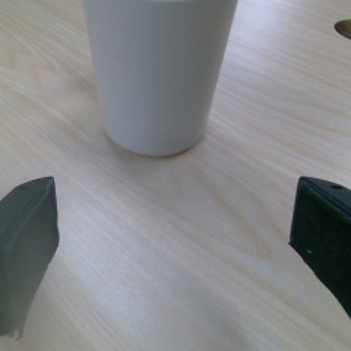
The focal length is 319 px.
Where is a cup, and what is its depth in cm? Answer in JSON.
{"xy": [158, 69], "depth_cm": 14.8}
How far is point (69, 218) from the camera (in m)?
0.171
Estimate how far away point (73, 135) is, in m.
0.213
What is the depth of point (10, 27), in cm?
31.0
